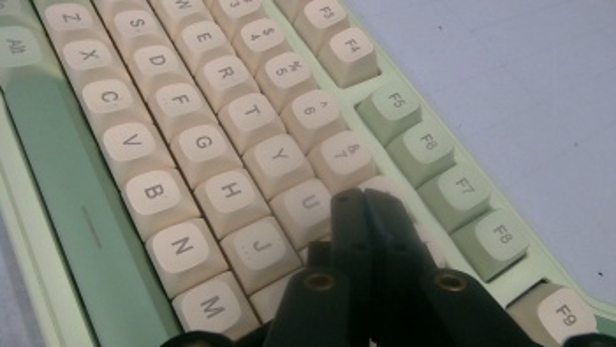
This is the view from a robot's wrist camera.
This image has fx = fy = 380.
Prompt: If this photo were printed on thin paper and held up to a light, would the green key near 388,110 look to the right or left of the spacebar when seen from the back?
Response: left

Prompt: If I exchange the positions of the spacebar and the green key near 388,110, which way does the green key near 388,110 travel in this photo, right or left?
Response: left

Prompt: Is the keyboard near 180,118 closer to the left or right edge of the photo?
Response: left

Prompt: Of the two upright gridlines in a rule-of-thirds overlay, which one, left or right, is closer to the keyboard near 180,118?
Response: left

